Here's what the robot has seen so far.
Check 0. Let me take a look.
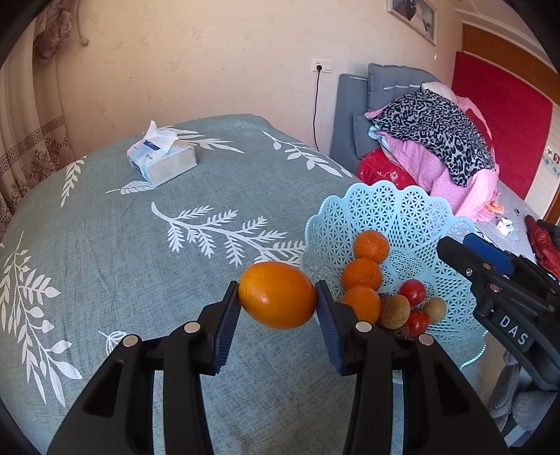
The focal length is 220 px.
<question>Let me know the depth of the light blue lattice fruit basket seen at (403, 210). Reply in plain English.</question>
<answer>The depth of the light blue lattice fruit basket seen at (403, 210) is 235 mm.</answer>
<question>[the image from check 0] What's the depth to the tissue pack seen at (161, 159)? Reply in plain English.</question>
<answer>The depth of the tissue pack seen at (161, 159) is 293 mm.</answer>
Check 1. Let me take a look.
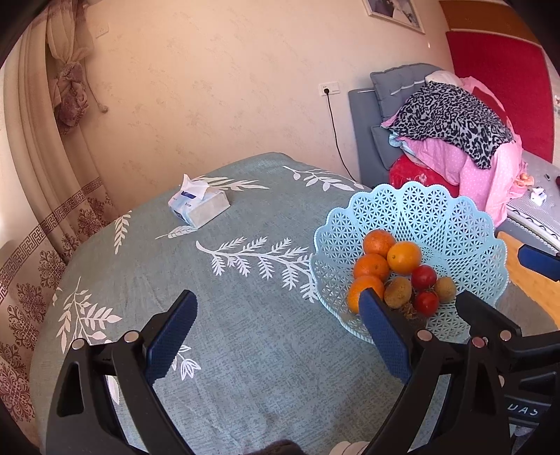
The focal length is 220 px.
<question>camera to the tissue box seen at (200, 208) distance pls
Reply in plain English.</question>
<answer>Along the camera's viewing axis, the tissue box seen at (200, 208) is 401 mm out.</answer>
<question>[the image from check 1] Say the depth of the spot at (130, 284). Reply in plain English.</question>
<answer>Measured from the camera, the spot at (130, 284) is 317 mm away.</answer>
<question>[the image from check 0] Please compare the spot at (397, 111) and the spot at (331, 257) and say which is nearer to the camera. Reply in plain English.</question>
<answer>Of the two, the spot at (397, 111) and the spot at (331, 257), the one nearest the camera is the spot at (331, 257).</answer>
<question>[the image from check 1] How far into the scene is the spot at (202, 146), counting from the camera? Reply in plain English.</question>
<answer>The scene depth at the spot at (202, 146) is 1101 mm.</answer>
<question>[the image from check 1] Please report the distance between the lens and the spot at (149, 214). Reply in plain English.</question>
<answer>The range from the camera to the spot at (149, 214) is 504 mm.</answer>
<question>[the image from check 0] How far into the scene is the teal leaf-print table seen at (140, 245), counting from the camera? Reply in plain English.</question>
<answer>The teal leaf-print table seen at (140, 245) sits 228 mm from the camera.</answer>
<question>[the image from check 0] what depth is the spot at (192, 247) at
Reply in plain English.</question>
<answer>Relative to the camera, the spot at (192, 247) sits at a depth of 233 mm.</answer>
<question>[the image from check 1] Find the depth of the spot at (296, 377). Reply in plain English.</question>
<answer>The range from the camera to the spot at (296, 377) is 161 mm.</answer>
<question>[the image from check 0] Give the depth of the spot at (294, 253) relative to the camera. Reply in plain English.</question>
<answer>Seen from the camera, the spot at (294, 253) lies at a depth of 236 mm.</answer>
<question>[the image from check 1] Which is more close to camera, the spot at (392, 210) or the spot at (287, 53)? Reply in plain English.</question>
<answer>In the comparison between the spot at (392, 210) and the spot at (287, 53), the closer to the camera is the spot at (392, 210).</answer>
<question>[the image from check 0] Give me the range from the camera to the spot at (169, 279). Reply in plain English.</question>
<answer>The range from the camera to the spot at (169, 279) is 201 mm.</answer>
